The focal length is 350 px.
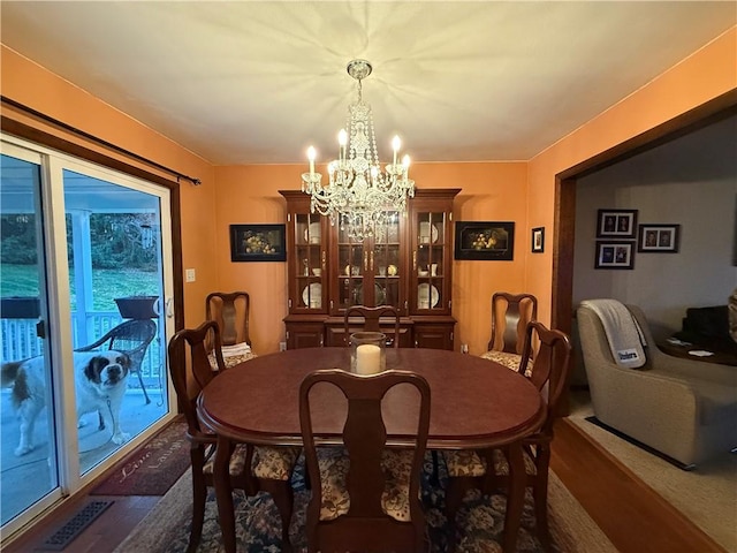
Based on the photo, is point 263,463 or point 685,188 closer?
point 263,463

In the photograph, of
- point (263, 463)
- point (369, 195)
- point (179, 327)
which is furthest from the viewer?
point (179, 327)

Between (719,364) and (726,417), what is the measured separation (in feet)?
2.47

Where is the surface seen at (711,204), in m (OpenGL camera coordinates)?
(3.57, 0.75, -3.59)

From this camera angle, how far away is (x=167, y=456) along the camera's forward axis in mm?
2443

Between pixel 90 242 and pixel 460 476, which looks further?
pixel 90 242

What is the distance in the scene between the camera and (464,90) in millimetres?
2033

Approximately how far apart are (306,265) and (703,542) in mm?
3242

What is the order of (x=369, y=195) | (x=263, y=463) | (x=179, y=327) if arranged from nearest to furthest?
(x=263, y=463), (x=369, y=195), (x=179, y=327)

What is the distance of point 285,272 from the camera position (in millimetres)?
3719

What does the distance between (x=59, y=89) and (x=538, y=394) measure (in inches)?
117

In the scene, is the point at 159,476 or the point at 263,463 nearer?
the point at 263,463

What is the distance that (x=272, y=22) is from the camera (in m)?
1.45

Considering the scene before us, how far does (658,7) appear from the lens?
135 cm

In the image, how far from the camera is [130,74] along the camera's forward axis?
1.86m

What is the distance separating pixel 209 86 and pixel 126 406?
251 cm

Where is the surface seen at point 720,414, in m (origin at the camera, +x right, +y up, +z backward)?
(2.27, -0.89, -2.23)

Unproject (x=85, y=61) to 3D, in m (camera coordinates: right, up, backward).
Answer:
(-1.43, 1.09, -1.74)

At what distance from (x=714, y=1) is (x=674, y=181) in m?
2.85

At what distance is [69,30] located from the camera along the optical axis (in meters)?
1.51

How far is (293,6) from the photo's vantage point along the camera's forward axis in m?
1.36

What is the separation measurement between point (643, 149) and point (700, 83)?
1.70 feet

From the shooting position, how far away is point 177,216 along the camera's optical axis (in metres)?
2.99
